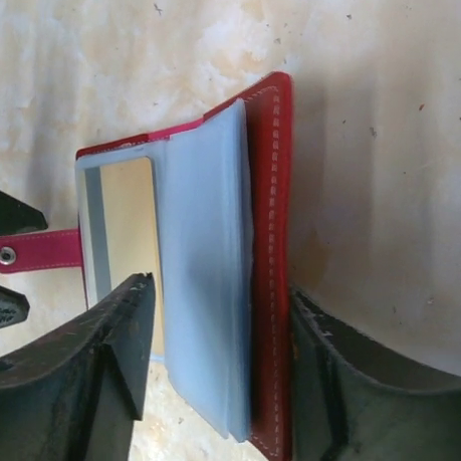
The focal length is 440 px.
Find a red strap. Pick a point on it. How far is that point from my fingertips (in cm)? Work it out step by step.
Where the fingertips would meet: pixel (209, 283), depth ≈ 14.9 cm
Red strap: pixel (44, 250), depth ≈ 22.6 cm
Forward = object depth − fingertip depth = 22.6 − 14.9 = 7.7 cm
Right of the fingertips ≈ -8.8 cm
Down from the fingertips ≈ -0.6 cm
Straight-line distance = √(forward² + right² + down²) = √(7.7² + (-8.8)² + (-0.6)²) = 11.7 cm
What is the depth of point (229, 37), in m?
0.163
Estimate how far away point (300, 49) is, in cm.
14.4
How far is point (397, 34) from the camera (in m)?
0.123
